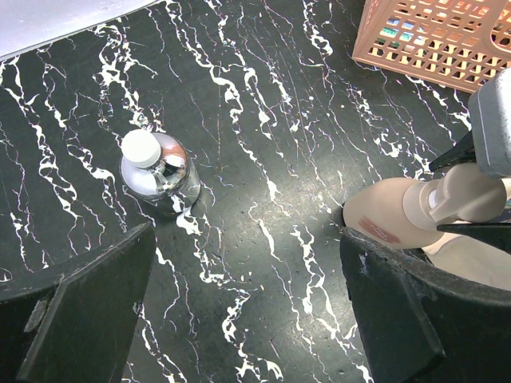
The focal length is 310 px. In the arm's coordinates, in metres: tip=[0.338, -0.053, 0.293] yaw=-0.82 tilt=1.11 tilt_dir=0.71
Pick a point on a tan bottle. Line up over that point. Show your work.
Tan bottle: pixel (398, 211)
Going straight down, the gripper lands at: (235, 257)
Error right in the image ≈ 0.156 m
Error up in the image ≈ 0.038 m
Image right, in the arm's axes = (cos(yaw), sin(yaw)) = (cos(-0.82), sin(-0.82)) = (0.682, -0.731)
Image up, in the arm's axes = (-sin(yaw), cos(yaw)) = (0.731, 0.682)
Move = error right * image right + error up * image up = 0.156 * (0.682, -0.731) + 0.038 * (0.731, 0.682) = (0.134, -0.088) m
Goal = tip + move = (0.338, -0.053) + (0.134, -0.088) = (0.472, -0.141) m
Distance to move = sqrt(0.134^2 + (-0.088)^2) = 0.160 m
Lined up already (within 0.02 m)? 0.160 >= 0.02, so no
